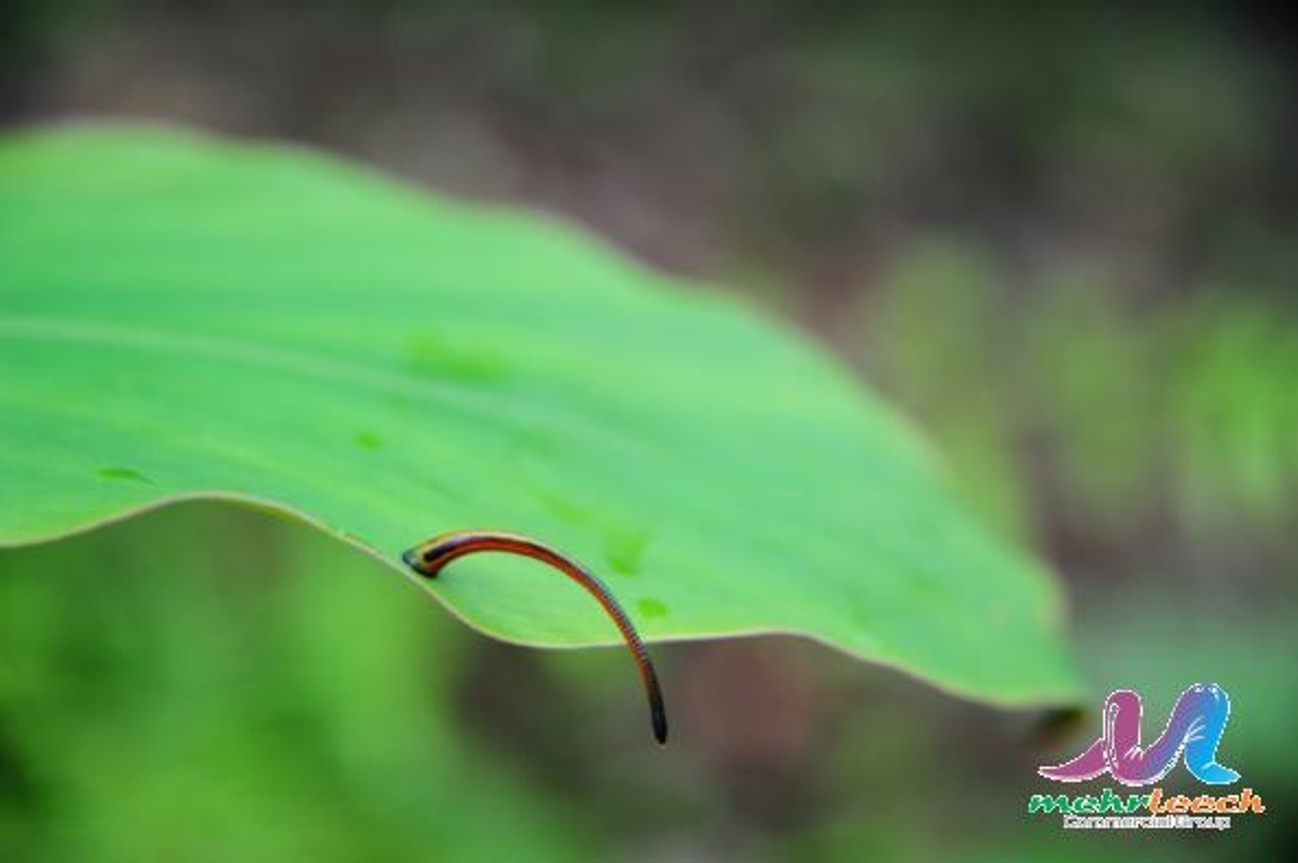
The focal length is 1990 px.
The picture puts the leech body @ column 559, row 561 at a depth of 20.0 cm.
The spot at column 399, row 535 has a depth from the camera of 20.3 cm.
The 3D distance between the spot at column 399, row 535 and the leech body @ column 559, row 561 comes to 1.7 cm.
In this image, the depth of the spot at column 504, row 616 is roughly 19.7 cm.
